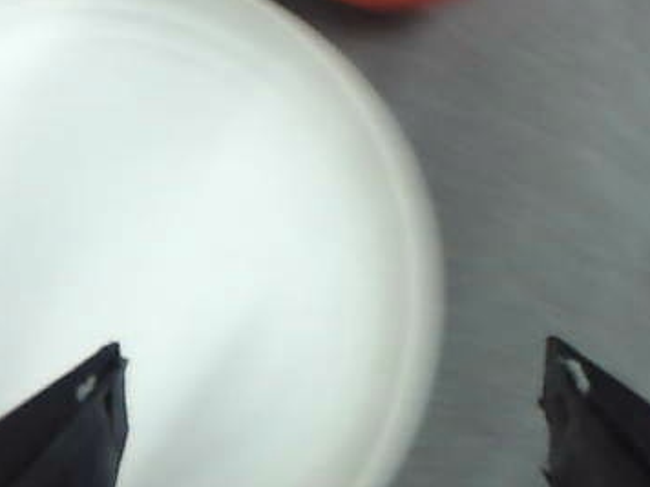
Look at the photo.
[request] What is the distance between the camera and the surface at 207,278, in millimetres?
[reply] The camera is 258 millimetres from the surface at 207,278.
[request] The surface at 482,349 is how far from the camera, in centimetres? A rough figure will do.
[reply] Close to 26 centimetres.
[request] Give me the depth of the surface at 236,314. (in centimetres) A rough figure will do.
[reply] Approximately 26 centimetres.
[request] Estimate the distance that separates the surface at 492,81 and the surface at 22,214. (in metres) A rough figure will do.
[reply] Looks like 0.16 metres.
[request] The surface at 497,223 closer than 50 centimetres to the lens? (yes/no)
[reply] Yes.
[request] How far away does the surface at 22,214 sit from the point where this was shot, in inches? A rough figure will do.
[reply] Roughly 10 inches.
